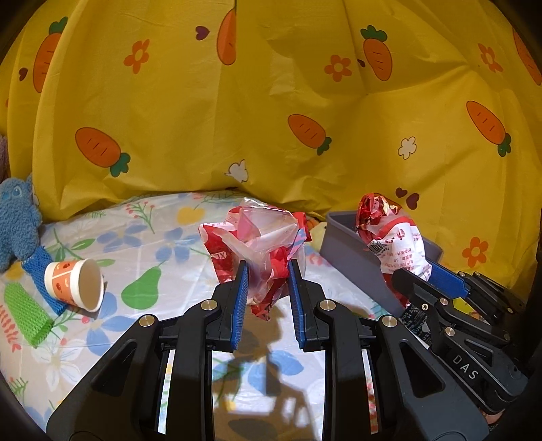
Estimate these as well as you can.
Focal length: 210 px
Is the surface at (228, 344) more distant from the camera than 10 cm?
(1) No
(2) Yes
(1) No

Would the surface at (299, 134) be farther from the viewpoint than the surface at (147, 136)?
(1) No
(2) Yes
(2) Yes

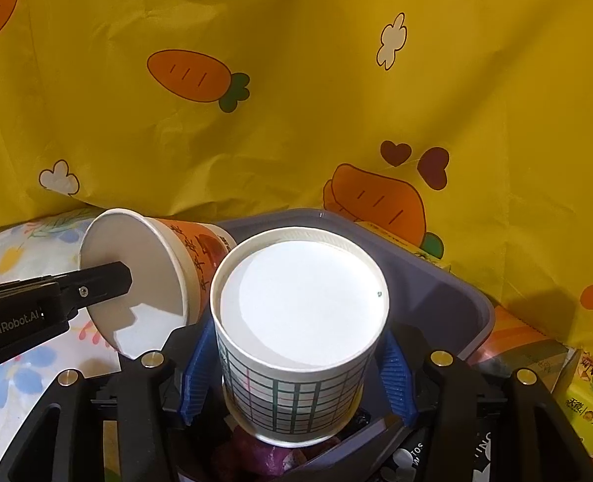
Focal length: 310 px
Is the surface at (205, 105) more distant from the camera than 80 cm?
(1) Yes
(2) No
(2) No

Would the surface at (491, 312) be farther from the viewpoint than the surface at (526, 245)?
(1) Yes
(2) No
(2) No

